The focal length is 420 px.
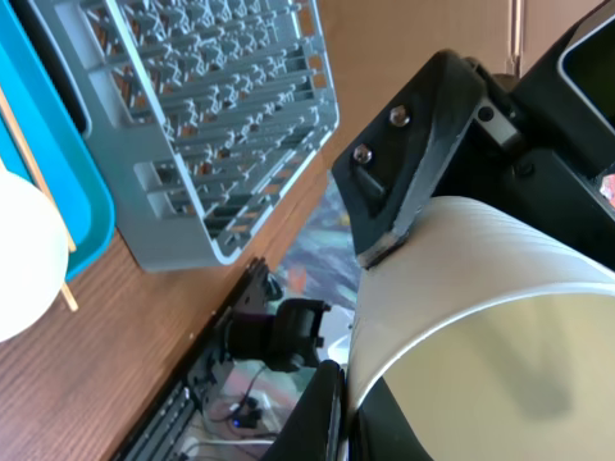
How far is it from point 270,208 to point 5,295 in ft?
0.970

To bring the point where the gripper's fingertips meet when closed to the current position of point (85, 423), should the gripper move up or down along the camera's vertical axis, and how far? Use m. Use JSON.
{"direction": "down", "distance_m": 0.150}

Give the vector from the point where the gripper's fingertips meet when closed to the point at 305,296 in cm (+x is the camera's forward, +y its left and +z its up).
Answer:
(118.2, 1.1, -16.7)

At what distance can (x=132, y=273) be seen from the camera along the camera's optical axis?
0.476 metres

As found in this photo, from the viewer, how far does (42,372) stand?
0.382 meters

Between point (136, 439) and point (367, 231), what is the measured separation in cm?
44.6

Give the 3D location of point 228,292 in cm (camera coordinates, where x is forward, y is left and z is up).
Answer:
(63.6, 11.6, -9.3)

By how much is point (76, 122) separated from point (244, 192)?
227 millimetres

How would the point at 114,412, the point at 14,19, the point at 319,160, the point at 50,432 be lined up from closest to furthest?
the point at 14,19 < the point at 50,432 < the point at 114,412 < the point at 319,160

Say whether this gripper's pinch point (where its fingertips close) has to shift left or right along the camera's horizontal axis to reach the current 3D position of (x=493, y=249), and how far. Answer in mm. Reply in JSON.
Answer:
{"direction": "right", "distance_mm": 30}

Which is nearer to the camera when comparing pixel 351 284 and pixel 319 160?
pixel 319 160

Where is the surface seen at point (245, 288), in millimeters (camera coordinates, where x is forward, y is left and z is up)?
(640, 92, -88)

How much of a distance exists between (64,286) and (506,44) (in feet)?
2.635

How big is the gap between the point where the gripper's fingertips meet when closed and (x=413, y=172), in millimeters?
59

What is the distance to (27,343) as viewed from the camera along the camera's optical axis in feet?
1.217

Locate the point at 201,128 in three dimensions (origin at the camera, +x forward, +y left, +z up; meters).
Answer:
(0.563, 0.137, 0.134)

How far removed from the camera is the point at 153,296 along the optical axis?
50.1 centimetres

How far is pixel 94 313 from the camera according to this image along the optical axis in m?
0.429

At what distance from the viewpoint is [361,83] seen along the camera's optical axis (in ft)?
2.924

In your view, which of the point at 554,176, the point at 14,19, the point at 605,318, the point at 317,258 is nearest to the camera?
the point at 605,318

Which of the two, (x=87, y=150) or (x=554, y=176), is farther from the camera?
(x=87, y=150)

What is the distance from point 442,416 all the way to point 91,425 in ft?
1.358

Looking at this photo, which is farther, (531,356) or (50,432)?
(50,432)

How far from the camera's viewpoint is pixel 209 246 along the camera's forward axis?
17.33 inches

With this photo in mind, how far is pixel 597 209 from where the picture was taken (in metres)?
0.146

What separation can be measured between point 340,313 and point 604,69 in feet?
1.402

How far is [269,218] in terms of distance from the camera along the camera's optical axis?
2.484 ft
